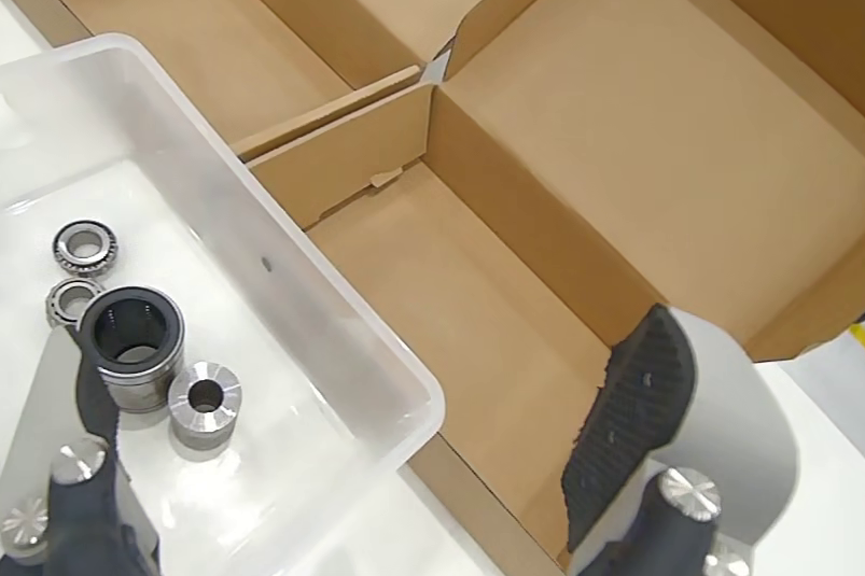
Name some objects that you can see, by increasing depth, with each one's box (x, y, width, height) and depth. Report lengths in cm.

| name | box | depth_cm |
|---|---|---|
| silver metal ring | [168, 361, 74, 89] | 28.6 |
| metal roller bearing | [78, 287, 106, 125] | 29.4 |
| silver metal ring | [45, 278, 59, 49] | 31.8 |
| silver metal ring | [53, 220, 64, 57] | 34.1 |

